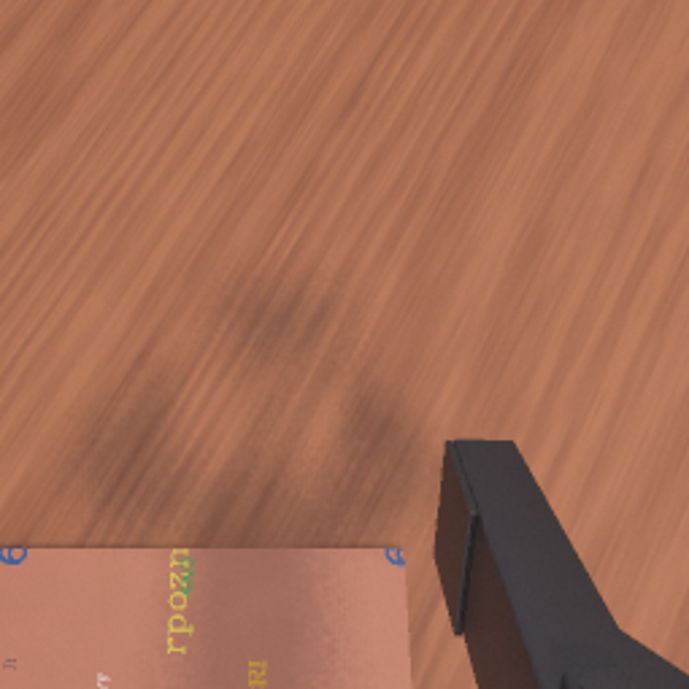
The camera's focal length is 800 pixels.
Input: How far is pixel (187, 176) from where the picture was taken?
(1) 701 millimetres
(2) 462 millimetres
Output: 2
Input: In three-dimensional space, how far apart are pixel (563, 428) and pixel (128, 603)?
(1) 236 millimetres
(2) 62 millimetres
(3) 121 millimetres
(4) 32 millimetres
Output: 1
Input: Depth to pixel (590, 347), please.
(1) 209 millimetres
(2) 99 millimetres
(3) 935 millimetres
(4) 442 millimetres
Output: 4
